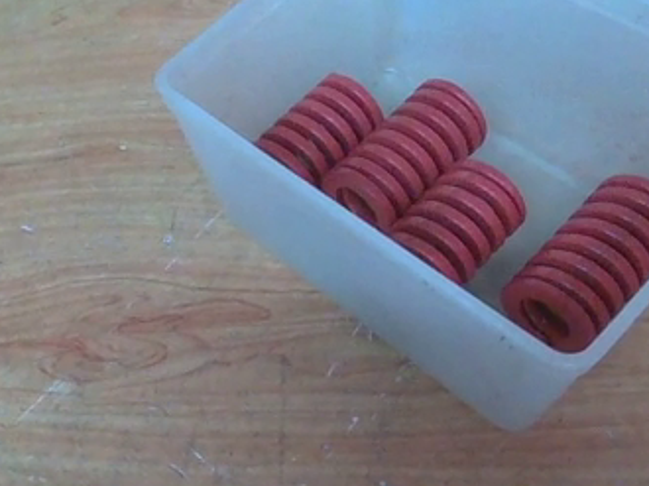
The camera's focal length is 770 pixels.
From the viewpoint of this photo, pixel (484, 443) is 23.5 cm away.
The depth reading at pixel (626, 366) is 24.6 cm.
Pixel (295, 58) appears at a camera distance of 26.8 cm.
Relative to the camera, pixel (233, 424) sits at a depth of 24.1 cm.
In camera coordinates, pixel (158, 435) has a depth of 24.0 cm.
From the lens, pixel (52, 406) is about 24.7 cm away.
